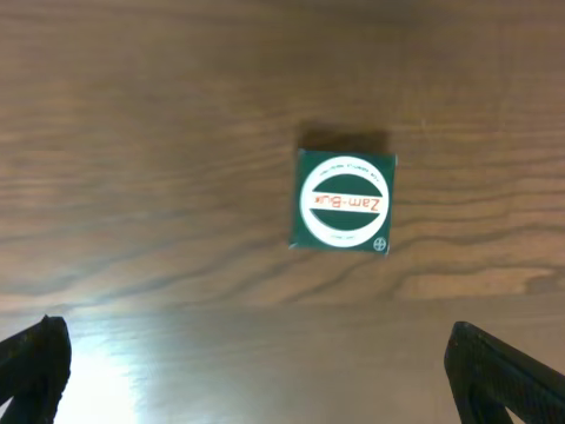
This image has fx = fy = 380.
The estimated depth of the point at [21, 319] from the camera is 0.239 metres.
The estimated depth of the point at [389, 366] from the camera is 0.279 metres.
The estimated depth of the point at [317, 289] from the camera is 0.267 metres.
The estimated depth of the point at [407, 353] from the camera is 0.280 metres.
The estimated depth of the point at [532, 34] from the camera is 0.279 metres.
The estimated depth of the point at [245, 403] from the camera is 0.265 metres.
The distance between the camera and the point at [100, 309] comes out to 0.246 metres.
